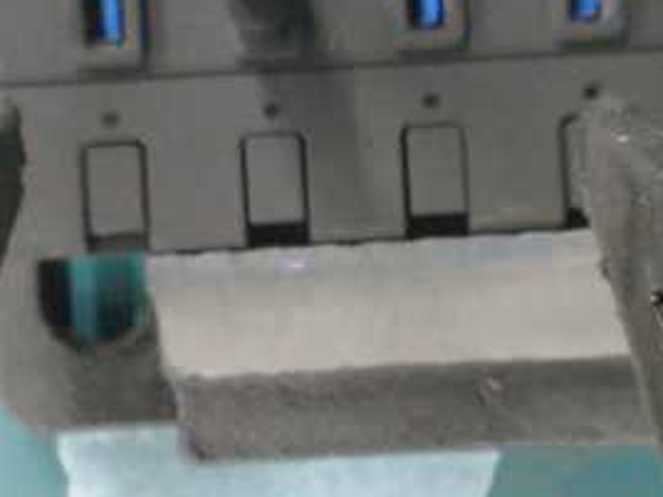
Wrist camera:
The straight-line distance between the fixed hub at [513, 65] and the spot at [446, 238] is 2.4 cm.
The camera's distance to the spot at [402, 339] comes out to 20.7 cm.
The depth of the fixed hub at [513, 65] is 20.5 cm.
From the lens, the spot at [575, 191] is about 20.6 cm away.
